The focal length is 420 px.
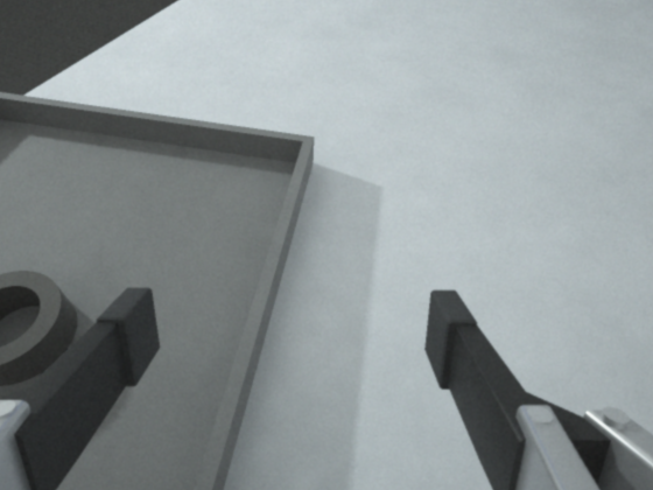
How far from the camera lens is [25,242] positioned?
0.234 metres

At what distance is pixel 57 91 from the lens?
330mm

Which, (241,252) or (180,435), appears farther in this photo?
(241,252)

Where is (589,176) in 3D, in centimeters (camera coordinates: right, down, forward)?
(18.6, -4.8, 30.0)

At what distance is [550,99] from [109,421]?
0.392m

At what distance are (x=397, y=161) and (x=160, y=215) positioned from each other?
0.163 m

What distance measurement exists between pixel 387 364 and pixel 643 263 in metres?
0.173

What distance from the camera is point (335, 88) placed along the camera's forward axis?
13.93 inches

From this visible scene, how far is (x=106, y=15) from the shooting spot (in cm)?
205.0

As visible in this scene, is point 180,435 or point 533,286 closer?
point 180,435

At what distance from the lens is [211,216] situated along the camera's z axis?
0.254 metres

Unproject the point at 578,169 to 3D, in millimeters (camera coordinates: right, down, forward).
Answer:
(181, -54, 304)

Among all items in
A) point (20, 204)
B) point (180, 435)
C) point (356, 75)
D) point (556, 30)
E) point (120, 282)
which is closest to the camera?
point (180, 435)

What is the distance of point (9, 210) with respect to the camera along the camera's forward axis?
0.248 meters

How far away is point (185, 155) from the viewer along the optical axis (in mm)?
287

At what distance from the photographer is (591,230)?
0.880 feet
